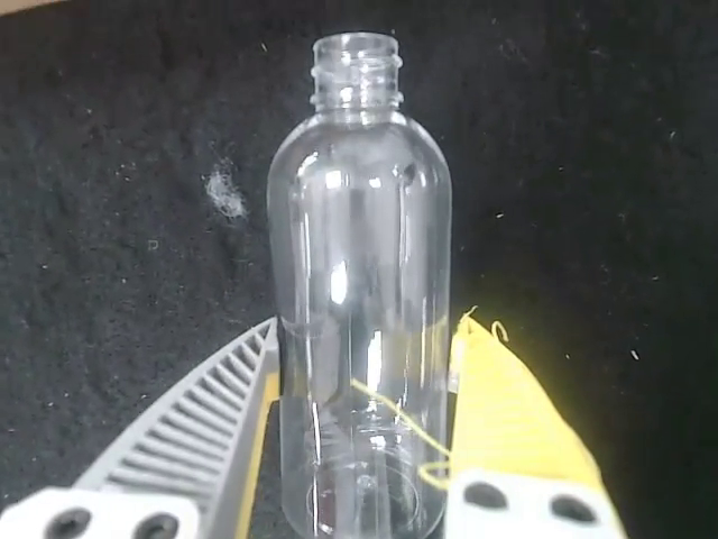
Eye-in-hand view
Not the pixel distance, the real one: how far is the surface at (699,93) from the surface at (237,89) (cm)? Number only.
12.6
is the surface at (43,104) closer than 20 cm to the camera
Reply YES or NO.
YES
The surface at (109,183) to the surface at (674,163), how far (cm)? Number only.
15.9
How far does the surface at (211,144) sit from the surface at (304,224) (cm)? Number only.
5.2
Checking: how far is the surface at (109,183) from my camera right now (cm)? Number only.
14.9
